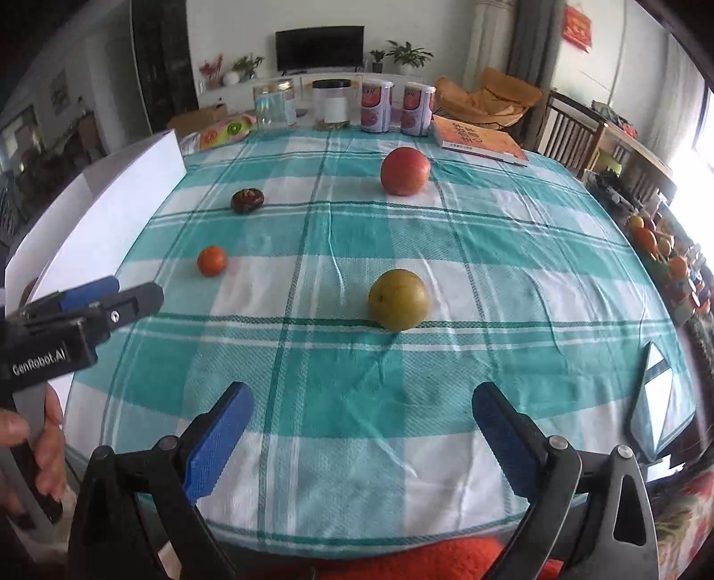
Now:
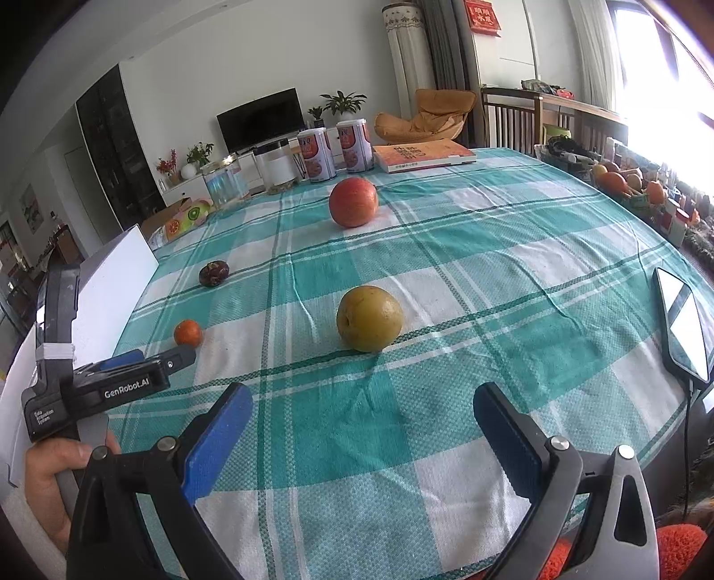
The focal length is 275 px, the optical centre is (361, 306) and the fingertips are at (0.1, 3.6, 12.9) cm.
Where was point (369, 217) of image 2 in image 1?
[415, 191]
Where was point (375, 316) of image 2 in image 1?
[409, 304]
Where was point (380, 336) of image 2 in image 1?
[406, 321]
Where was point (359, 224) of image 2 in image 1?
[404, 194]
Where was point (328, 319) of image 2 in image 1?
[357, 284]
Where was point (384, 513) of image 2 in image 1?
[371, 476]
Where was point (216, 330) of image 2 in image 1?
[242, 262]
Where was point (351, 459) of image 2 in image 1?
[354, 423]
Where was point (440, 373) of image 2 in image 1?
[445, 367]
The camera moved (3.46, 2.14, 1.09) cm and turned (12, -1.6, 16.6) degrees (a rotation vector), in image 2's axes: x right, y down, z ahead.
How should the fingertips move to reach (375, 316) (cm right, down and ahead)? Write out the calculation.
Match in image 1: (409, 304)
Lens distortion: small
Corrected for the turn = (409, 304) rotated by (-12, 1.6, -16.6) degrees = (423, 346)
Disparity in x = 423 − 375 = 48 px
Pixels from centre = 423 − 361 = 62 px
Depth = (focal length × move right − pixels from centre × move ahead) ÷ disparity = (275 × 3.46 − 62 × 1.09) ÷ 48 = (951.5 − 67.58) ÷ 48 = 883.92 ÷ 48 = 18.4 cm
Right of the camera = (x − centre x) × depth ÷ focal length = (375 − 361) × 18.4 ÷ 275 = 0.9 cm
Down from the camera = (y − centre y) × depth ÷ focal length = (316 − 306) × 18.4 ÷ 275 = 0.7 cm
From the fingertips = (right, down, depth) − fingertips = (0.9, 0.7, 18.4) − (0.1, 3.6, 12.9) = (0.8, -2.9, 5.5) cm
Would the fingertips close on that exact spot? no
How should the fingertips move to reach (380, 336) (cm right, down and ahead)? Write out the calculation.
Match in image 1: (406, 321)
Lens distortion: small
Corrected for the turn = (406, 321) rotated by (-12, 1.6, -16.6) degrees = (426, 364)
Disparity in x = 426 − 380 = 46 px
Pixels from centre = 426 − 361 = 65 px
Depth = (focal length × move right − pixels from centre × move ahead) ÷ disparity = (275 × 3.46 − 65 × 1.09) ÷ 46 = (951.5 − 70.85) ÷ 46 = 880.65 ÷ 46 = 19.1 cm
Right of the camera = (x − centre x) × depth ÷ focal length = (380 − 361) × 19.1 ÷ 275 = 1.3 cm
Down from the camera = (y − centre y) × depth ÷ focal length = (336 − 306) × 19.1 ÷ 275 = 2.1 cm
From the fingertips = (right, down, depth) − fingertips = (1.3, 2.1, 19.1) − (0.1, 3.6, 12.9) = (1.2, -1.5, 6.2) cm
Would the fingertips close on that exact spot? no
